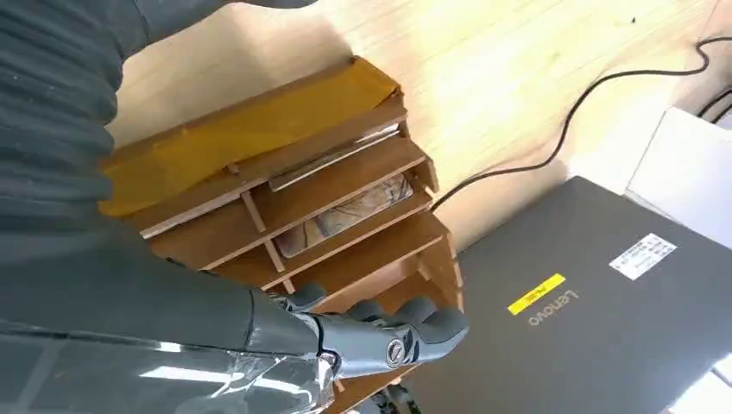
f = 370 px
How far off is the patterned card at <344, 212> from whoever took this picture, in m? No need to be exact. It's 0.23 m away.
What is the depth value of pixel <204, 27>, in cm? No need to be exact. Around 20 cm.
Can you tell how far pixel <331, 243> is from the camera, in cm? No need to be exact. That's 22 cm.
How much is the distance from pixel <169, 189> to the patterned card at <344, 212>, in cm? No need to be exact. I get 10 cm.
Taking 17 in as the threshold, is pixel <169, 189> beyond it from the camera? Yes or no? No.
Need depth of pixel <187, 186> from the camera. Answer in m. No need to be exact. About 0.18 m.
